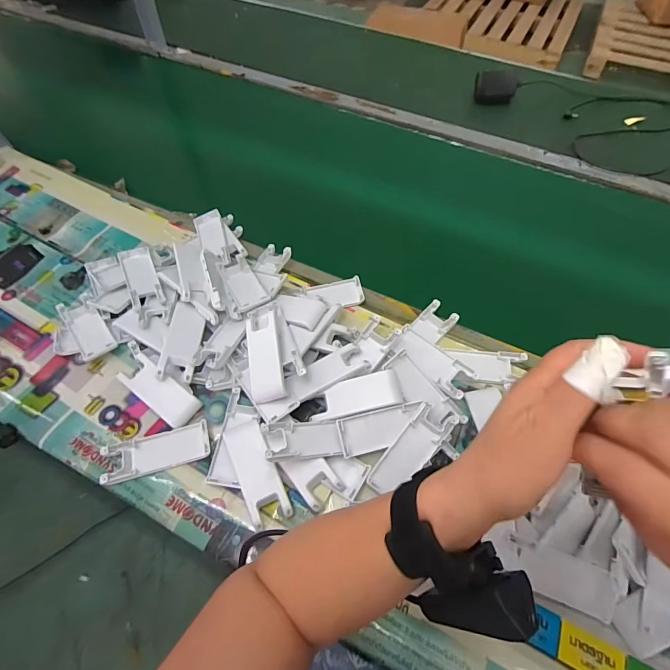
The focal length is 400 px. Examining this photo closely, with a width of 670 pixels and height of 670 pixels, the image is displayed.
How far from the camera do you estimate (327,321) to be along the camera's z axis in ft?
1.592

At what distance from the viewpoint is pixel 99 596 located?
1.016 meters

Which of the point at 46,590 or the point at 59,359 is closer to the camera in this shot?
the point at 59,359

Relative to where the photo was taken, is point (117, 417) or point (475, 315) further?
point (475, 315)

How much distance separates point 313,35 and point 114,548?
1355mm

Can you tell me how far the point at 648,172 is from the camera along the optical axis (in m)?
0.709

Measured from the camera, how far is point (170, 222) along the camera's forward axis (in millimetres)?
615

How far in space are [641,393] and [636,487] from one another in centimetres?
6.1

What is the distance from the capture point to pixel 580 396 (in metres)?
0.207

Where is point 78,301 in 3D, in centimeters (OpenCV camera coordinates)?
(-34.3, -4.5, 54.1)

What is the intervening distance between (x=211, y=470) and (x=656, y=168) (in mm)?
877

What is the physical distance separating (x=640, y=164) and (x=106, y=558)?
1.453m

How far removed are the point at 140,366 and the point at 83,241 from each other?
0.863ft

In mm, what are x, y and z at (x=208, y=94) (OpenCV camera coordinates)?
(-285, -542, 901)

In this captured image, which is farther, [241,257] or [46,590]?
[46,590]

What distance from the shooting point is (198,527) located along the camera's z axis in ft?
1.295

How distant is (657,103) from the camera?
2.620 ft

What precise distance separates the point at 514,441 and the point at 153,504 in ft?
1.143

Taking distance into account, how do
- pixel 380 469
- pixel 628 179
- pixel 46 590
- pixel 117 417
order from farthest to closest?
1. pixel 46 590
2. pixel 628 179
3. pixel 117 417
4. pixel 380 469

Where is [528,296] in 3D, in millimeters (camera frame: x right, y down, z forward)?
(359, -72, 747)

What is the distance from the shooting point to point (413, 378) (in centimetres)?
45.6

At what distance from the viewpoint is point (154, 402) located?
456 millimetres

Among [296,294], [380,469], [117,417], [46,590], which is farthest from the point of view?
[46,590]
